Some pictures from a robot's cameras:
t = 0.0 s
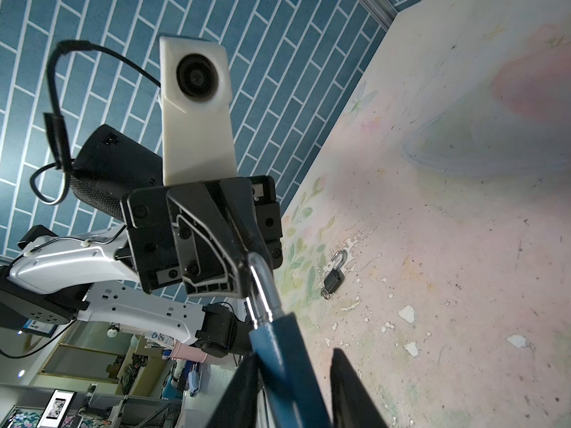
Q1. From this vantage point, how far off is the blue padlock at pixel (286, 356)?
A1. around 7.4 centimetres

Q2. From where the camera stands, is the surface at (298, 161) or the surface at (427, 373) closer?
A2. the surface at (427, 373)

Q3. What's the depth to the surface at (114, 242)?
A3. around 26.5 centimetres

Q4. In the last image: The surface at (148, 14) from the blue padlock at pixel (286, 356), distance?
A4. around 71.3 centimetres

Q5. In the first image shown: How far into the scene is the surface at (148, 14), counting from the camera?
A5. around 54.7 centimetres

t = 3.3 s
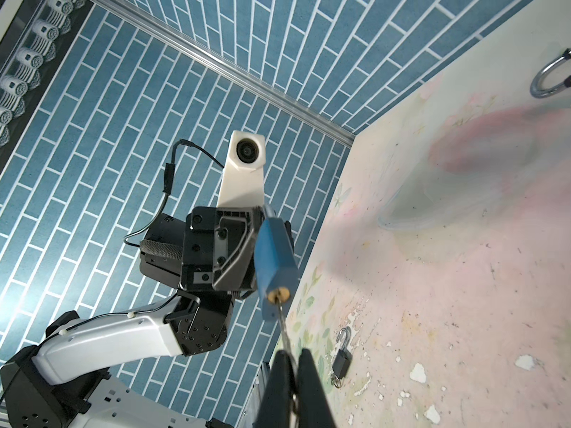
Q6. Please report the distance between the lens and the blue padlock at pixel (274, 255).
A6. around 11.0 centimetres

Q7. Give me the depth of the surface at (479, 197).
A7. around 26.7 centimetres

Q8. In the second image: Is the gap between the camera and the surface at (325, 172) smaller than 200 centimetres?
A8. yes

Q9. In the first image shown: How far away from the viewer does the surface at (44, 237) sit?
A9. around 31.5 centimetres

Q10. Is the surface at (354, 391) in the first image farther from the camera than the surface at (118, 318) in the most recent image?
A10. no

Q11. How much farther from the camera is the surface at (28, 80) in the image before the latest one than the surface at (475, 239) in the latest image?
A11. 29.3 centimetres

